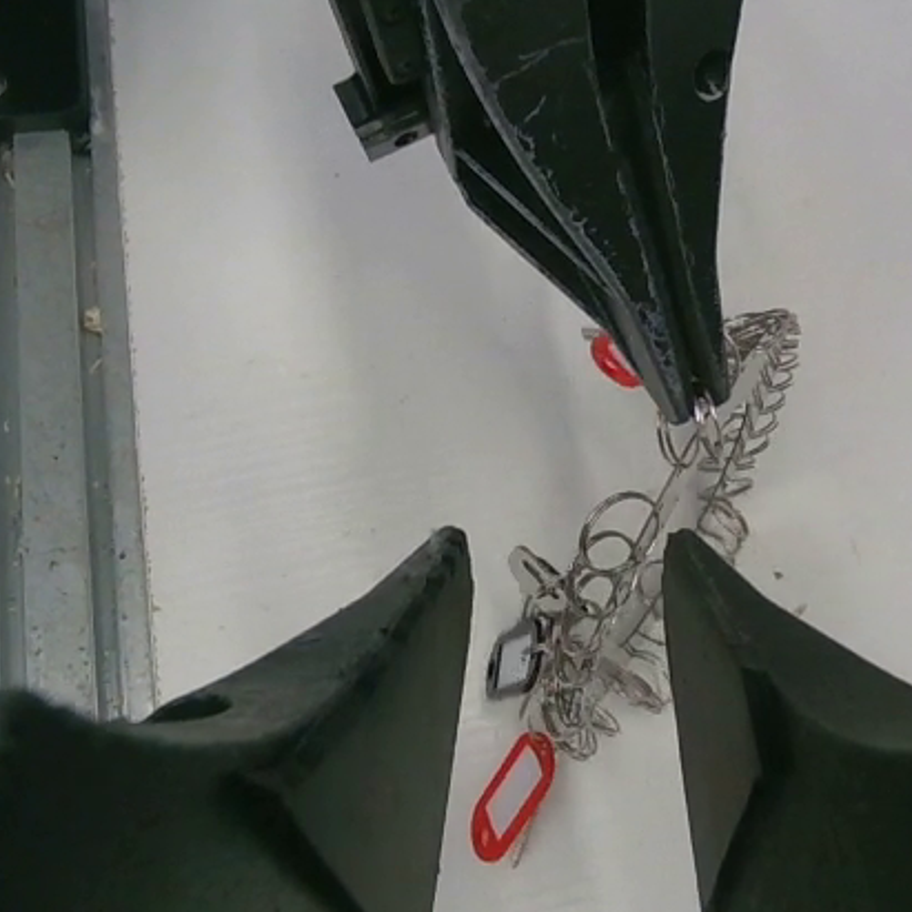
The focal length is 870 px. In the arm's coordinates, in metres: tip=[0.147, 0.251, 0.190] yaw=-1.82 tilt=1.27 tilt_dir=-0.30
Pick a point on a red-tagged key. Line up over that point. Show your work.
Red-tagged key: at (520, 784)
Spot straight below the gripper: (491, 675)
Gap right in the picture ≈ 0.011 m
Gap up in the picture ≈ -0.035 m
Picture right, in the arm's axes = (cos(yaw), sin(yaw)) = (cos(-1.82), sin(-1.82)) = (-0.247, -0.969)
Picture up, in the arm's axes = (-sin(yaw), cos(yaw)) = (0.969, -0.247)
Move = gap right × picture right + gap up × picture up = 0.011 × (-0.247, -0.969) + (-0.035) × (0.969, -0.247) = (-0.037, -0.002) m
New position = tip + move = (0.147, 0.251) + (-0.037, -0.002) = (0.110, 0.249) m
Length of the move = √((-0.037)² + (-0.002)²) = 0.037 m
Lined up to begin with (within 0.02 m)? 0.037 ≥ 0.02, so no
